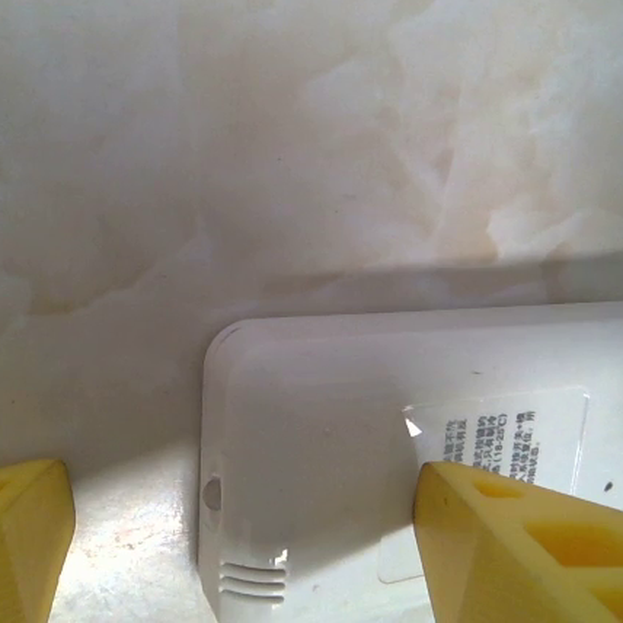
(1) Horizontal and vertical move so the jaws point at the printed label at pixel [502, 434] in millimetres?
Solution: right by 45 mm, then up by 5 mm
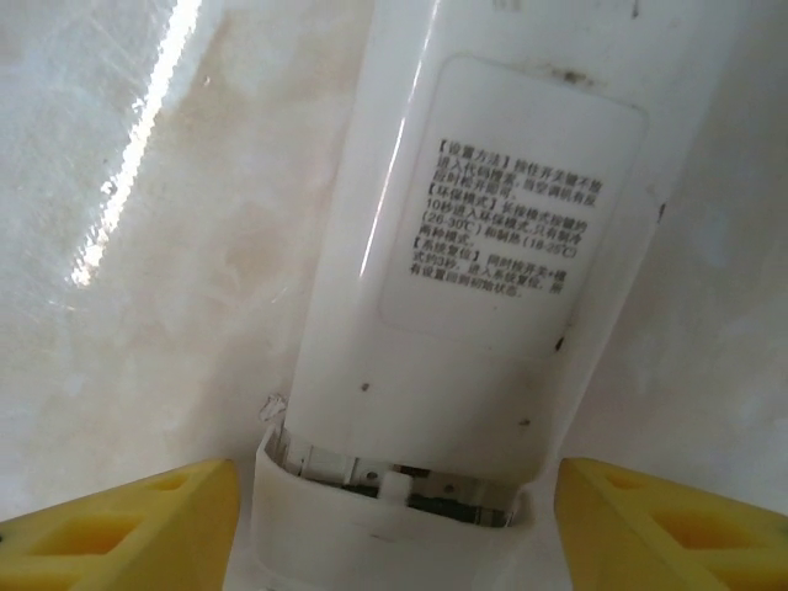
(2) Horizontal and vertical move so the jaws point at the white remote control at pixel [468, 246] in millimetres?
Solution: right by 11 mm, then up by 47 mm
